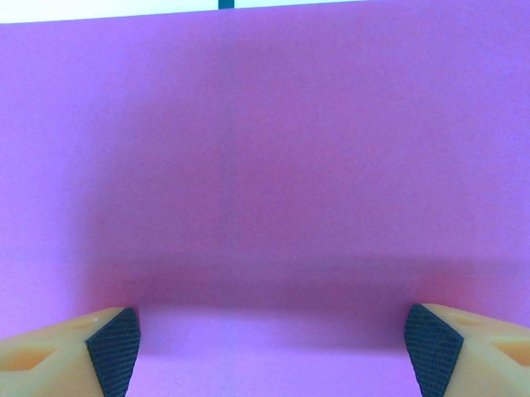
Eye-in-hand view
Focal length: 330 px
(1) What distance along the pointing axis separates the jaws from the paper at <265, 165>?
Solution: 0.6 inches.
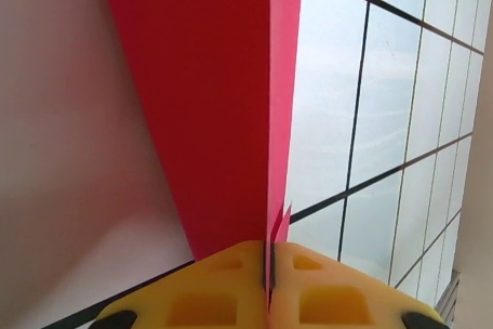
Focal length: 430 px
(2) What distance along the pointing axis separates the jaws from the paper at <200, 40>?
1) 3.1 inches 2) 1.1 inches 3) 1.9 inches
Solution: 2) 1.1 inches
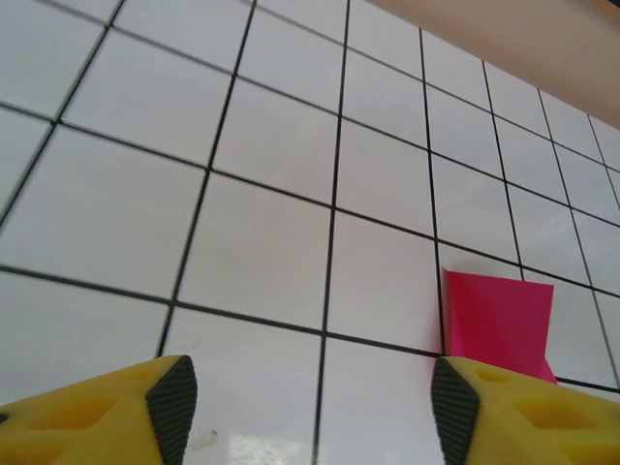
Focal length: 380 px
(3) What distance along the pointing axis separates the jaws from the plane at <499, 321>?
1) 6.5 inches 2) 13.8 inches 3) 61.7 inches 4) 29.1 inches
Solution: 1) 6.5 inches
